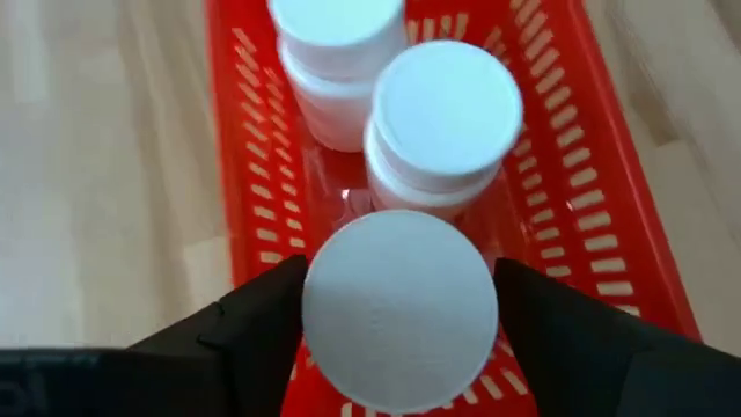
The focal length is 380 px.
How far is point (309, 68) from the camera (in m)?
0.106
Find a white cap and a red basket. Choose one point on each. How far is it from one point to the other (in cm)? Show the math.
White cap: at (402, 319), depth ≈ 7.9 cm
Red basket: at (564, 216), depth ≈ 12.9 cm
Gap in the image plane ≈ 6.3 cm
Depth gap = 12.9 - 7.9 = 5.0 cm
Total distance = √(gap in the image plane² + depth gap²) = √(6.3² + 5.0²) = 8.0 cm
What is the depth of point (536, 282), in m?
0.088
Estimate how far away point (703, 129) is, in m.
0.163
